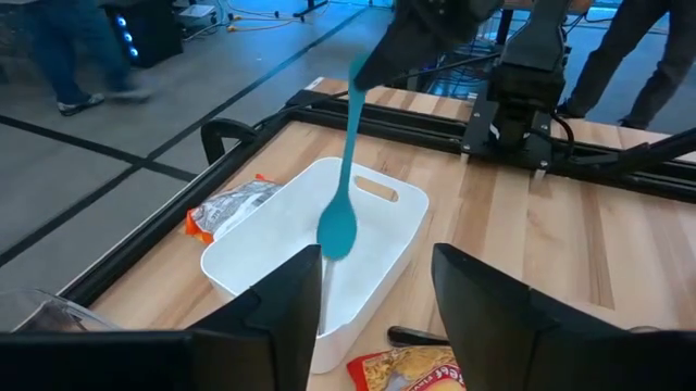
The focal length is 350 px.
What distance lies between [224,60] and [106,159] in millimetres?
1606

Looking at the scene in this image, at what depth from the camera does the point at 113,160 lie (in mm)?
2052

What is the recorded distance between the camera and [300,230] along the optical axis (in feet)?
1.357

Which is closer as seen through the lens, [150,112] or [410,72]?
[410,72]

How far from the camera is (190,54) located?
3380 millimetres

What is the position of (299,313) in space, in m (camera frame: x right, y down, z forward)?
(-0.011, 0.024, 0.073)

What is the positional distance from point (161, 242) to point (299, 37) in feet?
12.195

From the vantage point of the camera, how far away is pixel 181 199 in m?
0.456

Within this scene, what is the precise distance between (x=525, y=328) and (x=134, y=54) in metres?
3.792

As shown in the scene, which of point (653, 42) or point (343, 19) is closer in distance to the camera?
point (653, 42)

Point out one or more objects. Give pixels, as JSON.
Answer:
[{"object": "teal spoon", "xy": [347, 163]}]

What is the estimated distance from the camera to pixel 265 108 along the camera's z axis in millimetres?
2513

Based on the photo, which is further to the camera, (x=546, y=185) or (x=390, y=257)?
(x=546, y=185)

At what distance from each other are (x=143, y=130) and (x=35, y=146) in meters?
0.632

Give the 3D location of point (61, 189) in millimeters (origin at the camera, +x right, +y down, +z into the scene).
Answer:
(-1533, -50, 1847)

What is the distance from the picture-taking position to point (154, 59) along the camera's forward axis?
3.186 meters

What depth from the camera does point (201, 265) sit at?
292 mm

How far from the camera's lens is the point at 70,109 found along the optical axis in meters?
2.501
